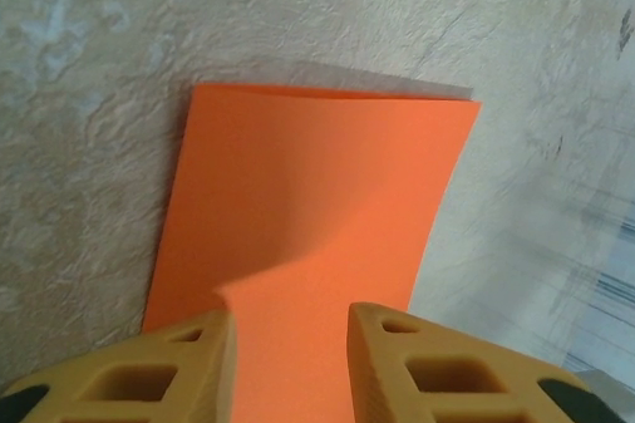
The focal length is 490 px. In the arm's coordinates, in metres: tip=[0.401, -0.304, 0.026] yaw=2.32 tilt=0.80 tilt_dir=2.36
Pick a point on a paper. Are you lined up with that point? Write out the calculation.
Paper: at (313, 214)
Spot straight below the gripper: (264, 310)
Offset right in the image ≈ 0.013 m
Offset up in the image ≈ 0.017 m
Image right, in the arm's axes = (cos(yaw), sin(yaw)) = (cos(2.32), sin(2.32)) = (-0.681, 0.732)
Image up, in the arm's axes = (-sin(yaw), cos(yaw)) = (-0.732, -0.681)
Move = offset right × image right + offset up × image up = 0.013 × (-0.681, 0.732) + 0.017 × (-0.732, -0.681) = (-0.021, -0.002) m
New position = tip + move = (0.401, -0.304) + (-0.021, -0.002) = (0.380, -0.306) m
Distance to move = √((-0.021)² + (-0.002)²) = 0.021 m
Lined up (within 0.02 m)? 0.021 ≥ 0.02, so no
